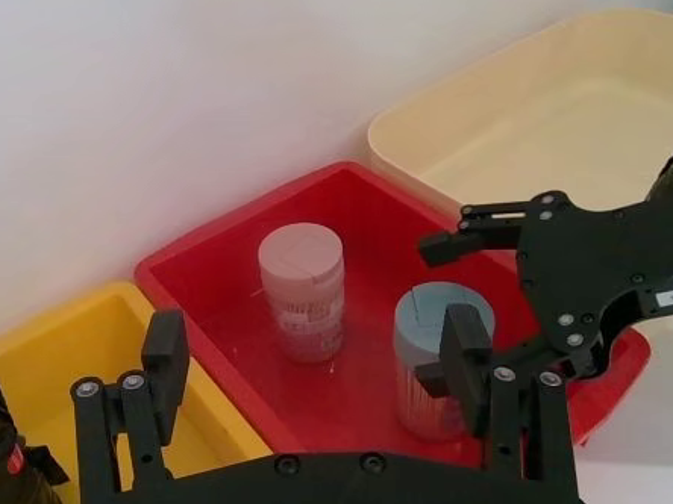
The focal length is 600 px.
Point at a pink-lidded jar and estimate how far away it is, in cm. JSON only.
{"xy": [300, 258], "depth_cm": 34.0}
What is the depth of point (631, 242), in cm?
21.9
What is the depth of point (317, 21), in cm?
40.3
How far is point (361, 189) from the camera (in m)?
0.423
